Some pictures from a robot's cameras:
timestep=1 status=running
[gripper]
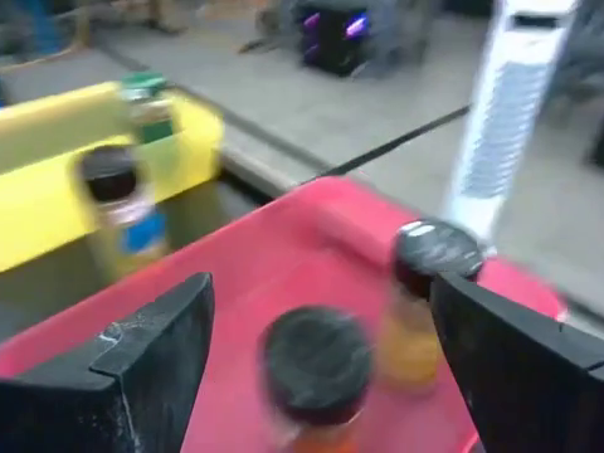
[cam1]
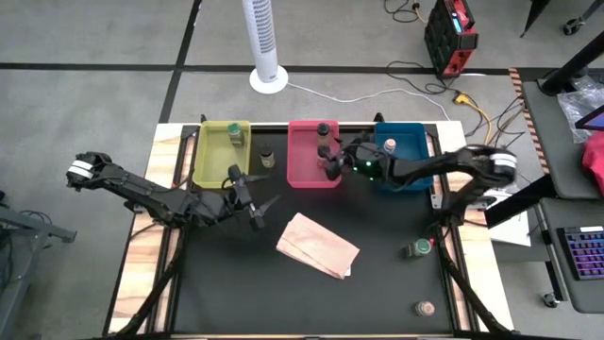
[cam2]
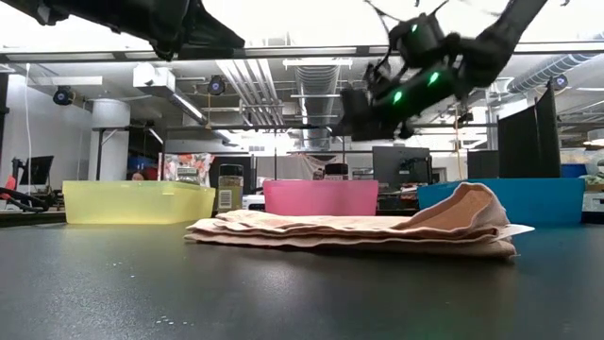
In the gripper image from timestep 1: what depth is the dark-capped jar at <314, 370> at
About 0.16 m

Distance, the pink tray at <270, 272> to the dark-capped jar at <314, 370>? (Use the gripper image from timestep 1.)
About 0.17 m

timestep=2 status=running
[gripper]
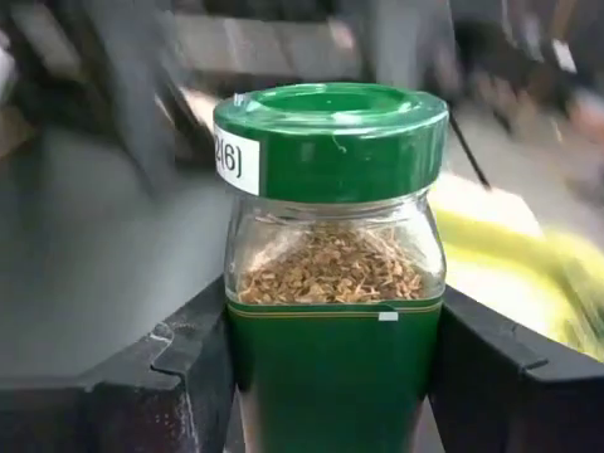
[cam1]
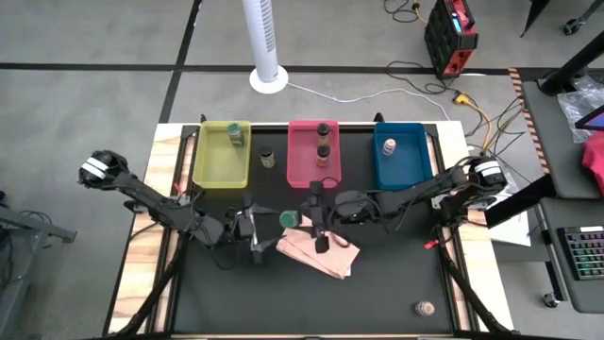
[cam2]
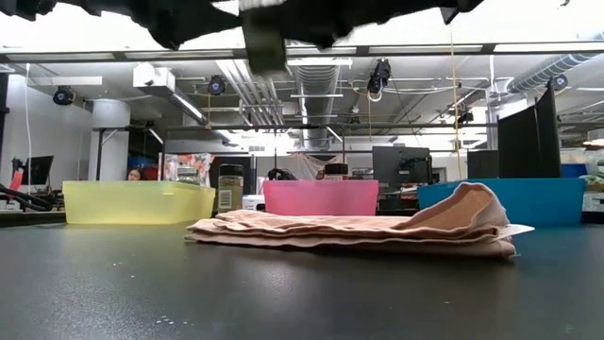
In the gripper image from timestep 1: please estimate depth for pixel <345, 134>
About 2.33 m

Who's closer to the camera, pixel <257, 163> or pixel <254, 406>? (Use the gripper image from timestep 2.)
Pixel <257, 163>

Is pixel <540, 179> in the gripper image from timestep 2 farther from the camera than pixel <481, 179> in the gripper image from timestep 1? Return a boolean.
True

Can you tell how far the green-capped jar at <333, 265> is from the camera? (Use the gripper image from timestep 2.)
About 0.07 m

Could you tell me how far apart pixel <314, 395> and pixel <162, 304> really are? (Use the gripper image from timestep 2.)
About 0.29 m

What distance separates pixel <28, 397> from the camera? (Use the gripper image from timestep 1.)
About 0.04 m

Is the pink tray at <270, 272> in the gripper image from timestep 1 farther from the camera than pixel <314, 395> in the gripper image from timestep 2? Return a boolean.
True

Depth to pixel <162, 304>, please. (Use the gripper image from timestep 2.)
About 0.34 m

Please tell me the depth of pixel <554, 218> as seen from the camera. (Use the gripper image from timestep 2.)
About 2.76 m

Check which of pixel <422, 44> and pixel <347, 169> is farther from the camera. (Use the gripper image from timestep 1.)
Pixel <422, 44>

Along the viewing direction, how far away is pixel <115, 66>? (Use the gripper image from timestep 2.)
About 0.13 m

